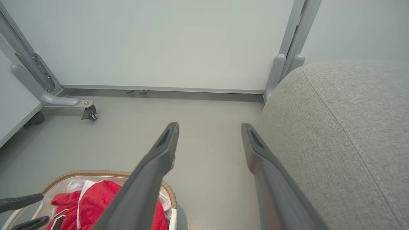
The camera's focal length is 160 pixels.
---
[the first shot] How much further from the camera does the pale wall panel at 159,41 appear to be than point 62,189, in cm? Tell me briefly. My estimate is 21.3 cm.
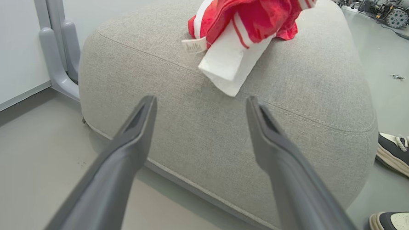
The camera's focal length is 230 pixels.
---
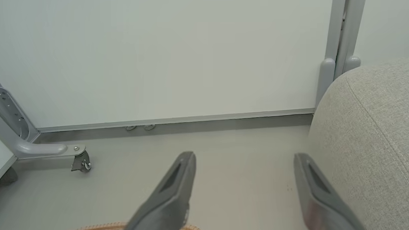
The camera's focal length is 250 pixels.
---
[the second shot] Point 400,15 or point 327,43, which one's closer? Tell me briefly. Point 327,43.
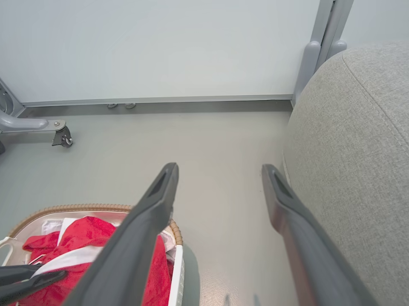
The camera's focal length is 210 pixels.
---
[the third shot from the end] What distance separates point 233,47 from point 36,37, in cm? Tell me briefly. About 55.6 cm, straight-line.
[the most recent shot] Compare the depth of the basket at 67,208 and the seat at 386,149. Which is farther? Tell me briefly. Probably the basket.
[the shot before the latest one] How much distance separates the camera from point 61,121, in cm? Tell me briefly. About 86.2 cm from the camera.
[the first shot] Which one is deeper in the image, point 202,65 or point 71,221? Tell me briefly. point 202,65
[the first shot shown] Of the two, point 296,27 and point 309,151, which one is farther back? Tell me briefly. Point 296,27, it's more distant.
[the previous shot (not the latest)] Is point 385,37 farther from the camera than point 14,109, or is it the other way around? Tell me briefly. Point 14,109 is the more distant one.
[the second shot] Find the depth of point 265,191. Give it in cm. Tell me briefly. Close to 36.5 cm.
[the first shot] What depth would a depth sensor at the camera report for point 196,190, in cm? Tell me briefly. That's 45.2 cm.
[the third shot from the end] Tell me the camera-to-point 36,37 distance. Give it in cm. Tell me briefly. Its depth is about 53.7 cm.
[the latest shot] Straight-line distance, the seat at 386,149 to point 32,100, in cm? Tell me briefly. Somewhere around 93.8 cm.
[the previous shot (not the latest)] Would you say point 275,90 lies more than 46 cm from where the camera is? Yes
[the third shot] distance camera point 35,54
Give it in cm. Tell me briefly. About 73.4 cm.
